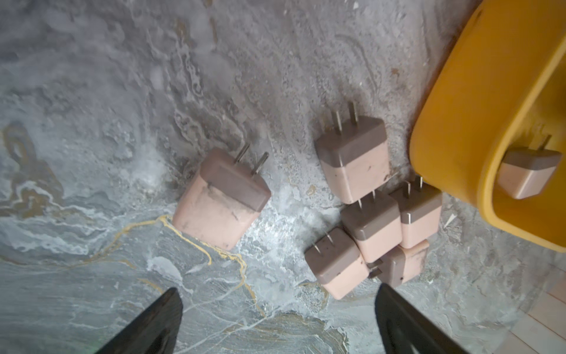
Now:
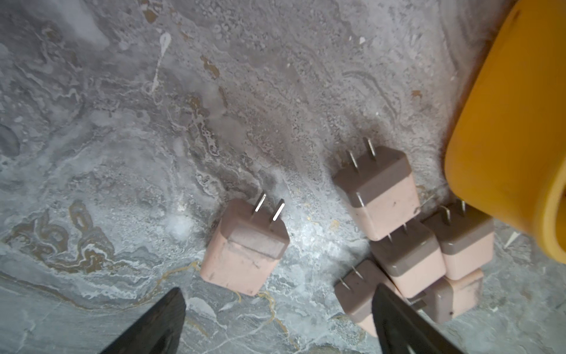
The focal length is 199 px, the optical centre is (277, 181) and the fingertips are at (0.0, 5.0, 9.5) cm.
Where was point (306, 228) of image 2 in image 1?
[285, 191]
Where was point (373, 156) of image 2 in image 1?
[355, 122]
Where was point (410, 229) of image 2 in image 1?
[378, 198]
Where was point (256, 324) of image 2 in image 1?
[224, 289]
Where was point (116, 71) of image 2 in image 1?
out of view
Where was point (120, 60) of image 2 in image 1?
out of view
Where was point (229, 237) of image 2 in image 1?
[210, 181]
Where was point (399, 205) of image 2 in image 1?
[373, 170]
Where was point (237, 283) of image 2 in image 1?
[212, 235]
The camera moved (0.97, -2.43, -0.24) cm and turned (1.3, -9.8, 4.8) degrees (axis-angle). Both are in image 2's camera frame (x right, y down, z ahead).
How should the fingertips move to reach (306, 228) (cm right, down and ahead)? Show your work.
Same point in image 1: (285, 191)
Lens distortion: small
Corrected for the turn = (285, 191) rotated by (-1.3, 9.8, -4.8) degrees = (321, 194)
Disparity in y = 194 - 228 = -34 px
Pixels from centre = 194 - 181 = 13 px
Depth = (focal length · move down - pixels from centre · move ahead) / disparity = (199 · (-2.43) - 13 · (-0.24)) / (-34) = (-483.57 - (-3.12)) / (-34) = -480.45 / (-34) = 14.1 cm
Right of the camera = (x - centre x) · depth / focal length = (306 - 277) · 14.1 / 199 = 2.1 cm
Down from the camera = (y - centre y) · depth / focal length = (228 - 181) · 14.1 / 199 = 3.3 cm
Offset = (right, down, depth) - fingertips = (2.1, 3.3, 14.1) - (0.0, 5.0, 9.5) = (2.1, -1.7, 4.6) cm
Between the fingers? no
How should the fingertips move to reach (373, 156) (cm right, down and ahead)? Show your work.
Same point in image 1: (355, 122)
Lens distortion: small
Corrected for the turn = (355, 122) rotated by (-1.3, 9.8, -4.8) degrees = (391, 114)
Disparity in y = 114 - 156 = -42 px
Pixels from centre = 114 - 181 = -67 px
Depth = (focal length · move down - pixels from centre · move ahead) / disparity = (199 · (-2.43) - (-67) · (-0.24)) / (-42) = (-483.57 - 16.08) / (-42) = -499.65 / (-42) = 11.9 cm
Right of the camera = (x - centre x) · depth / focal length = (373 - 277) · 11.9 / 199 = 5.7 cm
Down from the camera = (y - centre y) · depth / focal length = (156 - 181) · 11.9 / 199 = -1.5 cm
Offset = (right, down, depth) - fingertips = (5.7, -1.5, 11.9) - (0.0, 5.0, 9.5) = (5.7, -6.5, 2.4) cm
Between the fingers? no
